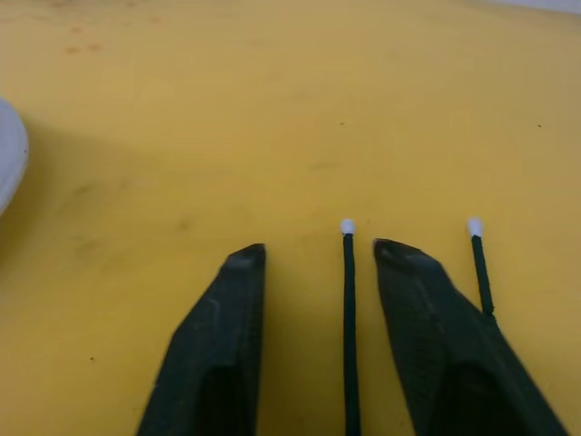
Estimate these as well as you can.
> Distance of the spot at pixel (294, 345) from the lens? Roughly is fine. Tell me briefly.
In camera coordinates, the spot at pixel (294, 345) has a depth of 9 cm.
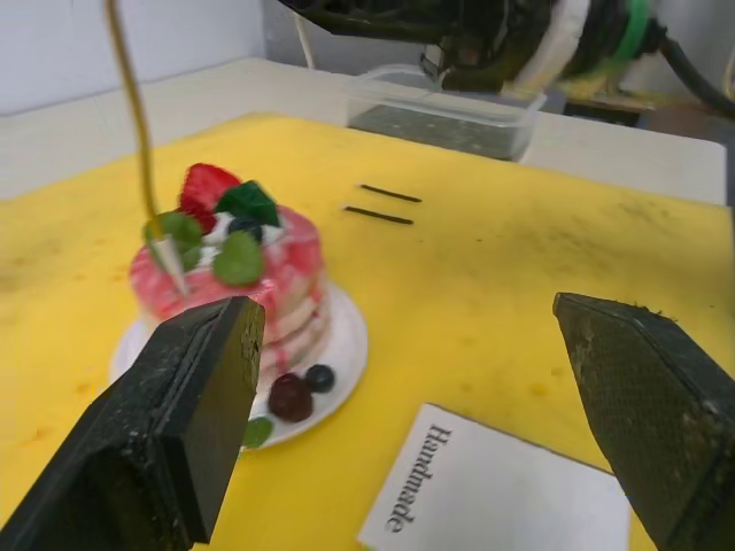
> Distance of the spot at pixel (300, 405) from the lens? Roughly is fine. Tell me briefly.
In camera coordinates, the spot at pixel (300, 405) has a depth of 19 cm.
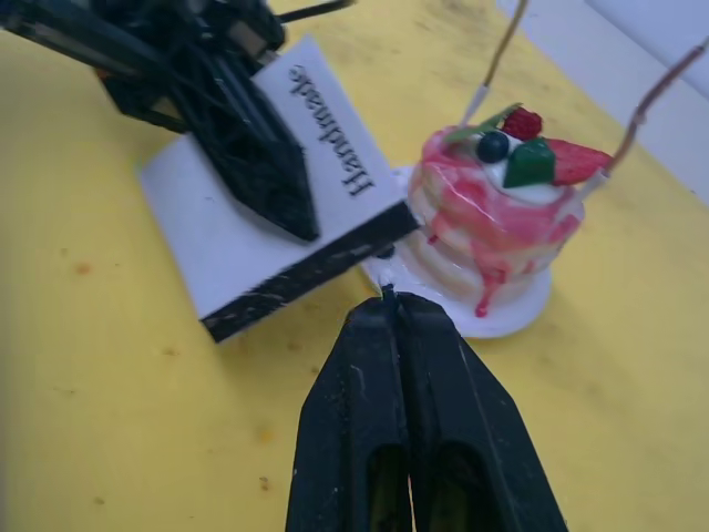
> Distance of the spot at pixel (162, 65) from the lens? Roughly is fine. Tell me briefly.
In camera coordinates, the spot at pixel (162, 65) has a depth of 14 cm.
